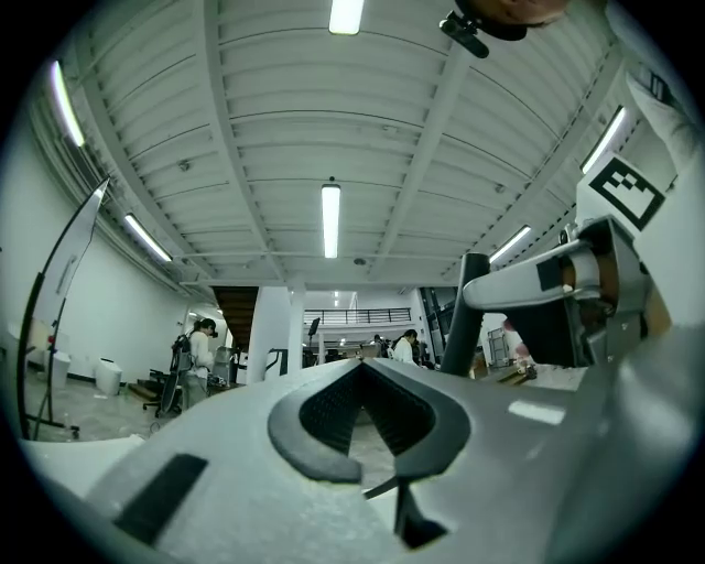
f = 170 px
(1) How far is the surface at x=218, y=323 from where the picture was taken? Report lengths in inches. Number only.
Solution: 161.0
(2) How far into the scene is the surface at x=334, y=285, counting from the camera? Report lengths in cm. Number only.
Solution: 353.6
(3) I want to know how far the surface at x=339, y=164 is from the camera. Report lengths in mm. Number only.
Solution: 1521
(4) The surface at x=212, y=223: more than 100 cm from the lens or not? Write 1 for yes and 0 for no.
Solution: 1
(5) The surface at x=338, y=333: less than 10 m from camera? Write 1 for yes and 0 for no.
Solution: 1
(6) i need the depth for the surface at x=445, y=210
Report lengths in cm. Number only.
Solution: 211.1
